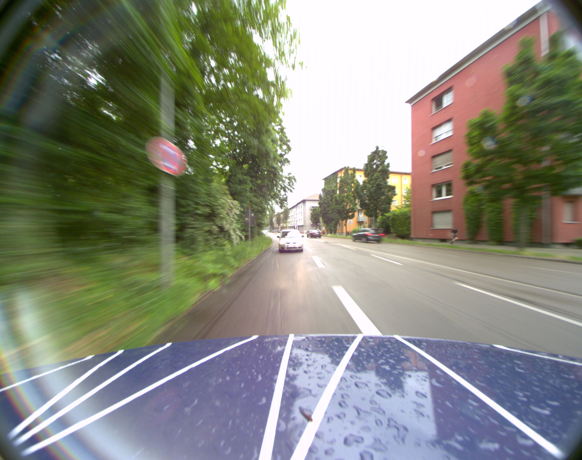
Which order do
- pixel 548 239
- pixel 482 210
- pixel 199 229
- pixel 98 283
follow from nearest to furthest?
pixel 98 283, pixel 199 229, pixel 548 239, pixel 482 210

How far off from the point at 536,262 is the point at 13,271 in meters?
16.1

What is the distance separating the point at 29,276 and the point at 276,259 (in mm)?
9098

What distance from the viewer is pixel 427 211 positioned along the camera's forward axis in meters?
20.4

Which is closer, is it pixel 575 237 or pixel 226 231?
pixel 226 231

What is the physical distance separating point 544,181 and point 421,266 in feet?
26.2

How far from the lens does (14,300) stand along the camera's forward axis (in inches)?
97.9

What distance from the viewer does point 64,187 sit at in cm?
387

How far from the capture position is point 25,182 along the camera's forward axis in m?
2.67

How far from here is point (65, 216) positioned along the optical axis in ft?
10.3

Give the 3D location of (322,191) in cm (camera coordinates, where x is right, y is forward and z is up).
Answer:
(677, 4615, 923)

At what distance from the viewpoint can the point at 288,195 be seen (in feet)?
77.6

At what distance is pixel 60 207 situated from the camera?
3.15 metres

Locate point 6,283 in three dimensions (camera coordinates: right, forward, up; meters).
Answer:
(-3.33, 2.38, -0.60)

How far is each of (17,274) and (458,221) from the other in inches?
918

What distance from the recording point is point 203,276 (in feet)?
19.1

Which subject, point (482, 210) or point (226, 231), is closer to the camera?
point (226, 231)

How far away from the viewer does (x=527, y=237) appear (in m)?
13.3

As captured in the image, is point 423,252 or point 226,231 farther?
point 423,252

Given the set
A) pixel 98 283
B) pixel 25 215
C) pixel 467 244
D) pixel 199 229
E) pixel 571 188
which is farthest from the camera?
pixel 467 244

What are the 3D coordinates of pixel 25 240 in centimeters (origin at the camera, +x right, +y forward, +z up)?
(-341, 261, -11)

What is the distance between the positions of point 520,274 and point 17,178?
12060 millimetres

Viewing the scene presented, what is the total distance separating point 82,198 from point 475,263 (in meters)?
13.3
